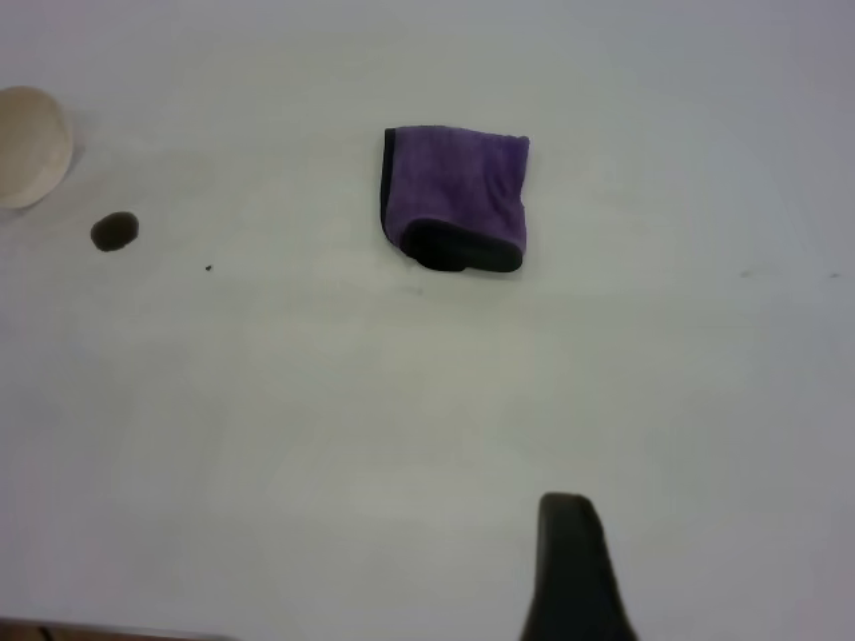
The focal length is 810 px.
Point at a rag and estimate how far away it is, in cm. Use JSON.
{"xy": [457, 196], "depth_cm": 58.6}
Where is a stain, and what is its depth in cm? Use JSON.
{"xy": [115, 231], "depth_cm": 59.7}
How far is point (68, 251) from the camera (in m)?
0.59
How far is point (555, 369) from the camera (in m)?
0.53
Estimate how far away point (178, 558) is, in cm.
47.1
